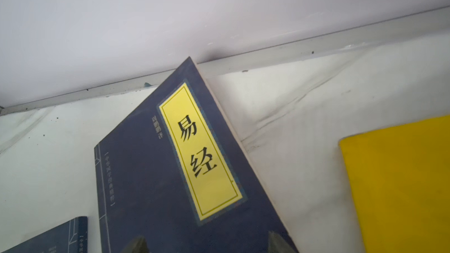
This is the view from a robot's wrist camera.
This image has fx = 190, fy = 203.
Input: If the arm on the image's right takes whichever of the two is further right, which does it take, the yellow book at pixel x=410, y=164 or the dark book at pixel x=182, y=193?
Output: the yellow book
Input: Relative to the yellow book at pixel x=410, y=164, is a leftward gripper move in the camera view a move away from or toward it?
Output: away from
